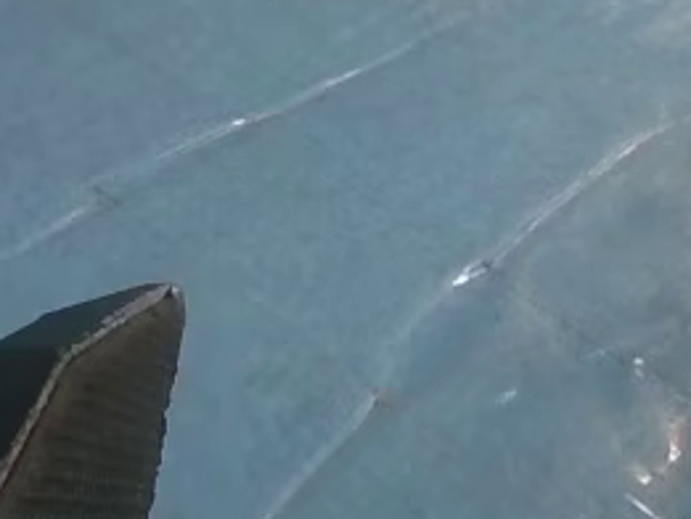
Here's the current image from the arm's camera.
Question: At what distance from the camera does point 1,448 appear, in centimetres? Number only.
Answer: 7.2

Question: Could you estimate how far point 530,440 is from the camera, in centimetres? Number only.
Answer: 17.5

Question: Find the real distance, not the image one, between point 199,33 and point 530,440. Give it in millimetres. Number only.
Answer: 127

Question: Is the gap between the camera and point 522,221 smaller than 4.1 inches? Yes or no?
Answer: no

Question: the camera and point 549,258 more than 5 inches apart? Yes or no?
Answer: yes

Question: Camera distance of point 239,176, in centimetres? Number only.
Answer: 21.3

